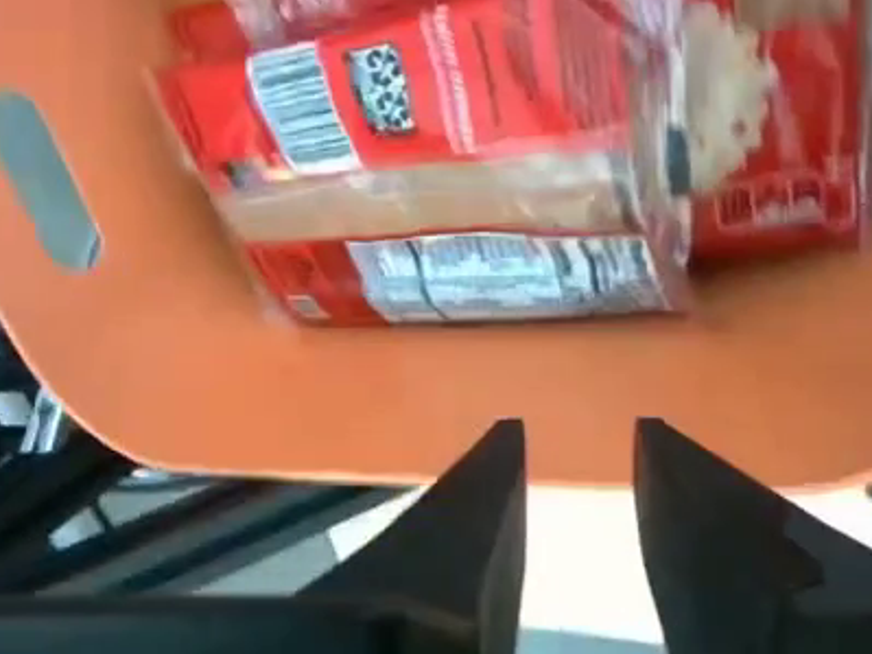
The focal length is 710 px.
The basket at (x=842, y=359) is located 9.5 centimeters from the end effector's fingertips.
